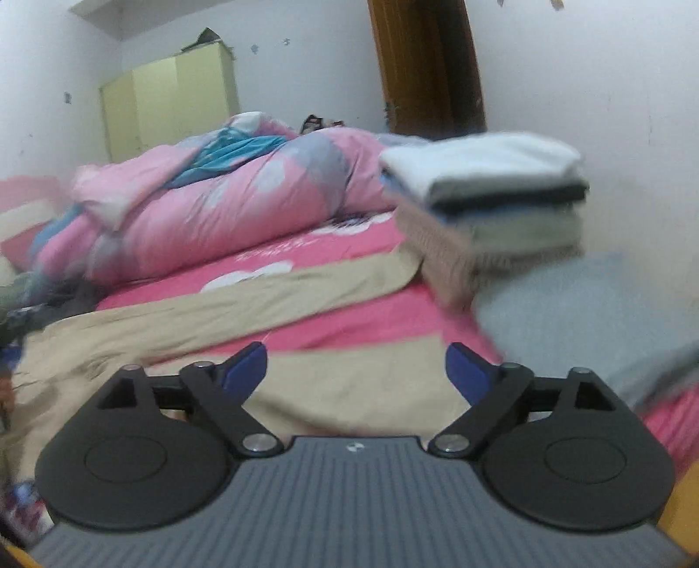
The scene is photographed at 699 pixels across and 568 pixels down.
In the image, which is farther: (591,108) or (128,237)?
(591,108)

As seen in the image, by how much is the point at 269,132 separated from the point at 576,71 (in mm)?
1264

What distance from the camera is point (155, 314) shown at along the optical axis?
56.8 centimetres

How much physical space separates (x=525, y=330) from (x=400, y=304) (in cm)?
22.0

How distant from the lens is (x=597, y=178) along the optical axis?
40.80 inches

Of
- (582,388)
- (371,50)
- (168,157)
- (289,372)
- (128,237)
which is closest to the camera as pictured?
(582,388)

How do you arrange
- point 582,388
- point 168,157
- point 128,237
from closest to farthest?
point 582,388, point 128,237, point 168,157

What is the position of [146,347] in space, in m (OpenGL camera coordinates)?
(-0.340, -0.112, -0.450)

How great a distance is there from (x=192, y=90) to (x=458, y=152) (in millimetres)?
2306

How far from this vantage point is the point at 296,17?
80.76 inches

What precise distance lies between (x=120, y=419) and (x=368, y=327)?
1.277 feet

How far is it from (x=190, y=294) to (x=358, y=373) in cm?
46.5

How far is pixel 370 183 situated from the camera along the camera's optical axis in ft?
3.005

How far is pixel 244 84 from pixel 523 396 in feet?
9.319

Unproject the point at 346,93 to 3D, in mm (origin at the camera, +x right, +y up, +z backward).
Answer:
(-70, 1499, -2354)

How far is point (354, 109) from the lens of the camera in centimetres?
240.7

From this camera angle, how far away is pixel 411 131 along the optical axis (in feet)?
6.787

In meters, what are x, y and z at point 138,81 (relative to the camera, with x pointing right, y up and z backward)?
(-1.589, 1.448, -1.686)

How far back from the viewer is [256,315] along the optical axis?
1.694ft

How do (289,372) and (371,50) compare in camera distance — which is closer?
(289,372)

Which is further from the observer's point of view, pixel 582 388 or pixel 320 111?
pixel 320 111

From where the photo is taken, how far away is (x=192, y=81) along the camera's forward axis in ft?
5.998

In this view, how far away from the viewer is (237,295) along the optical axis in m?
0.601
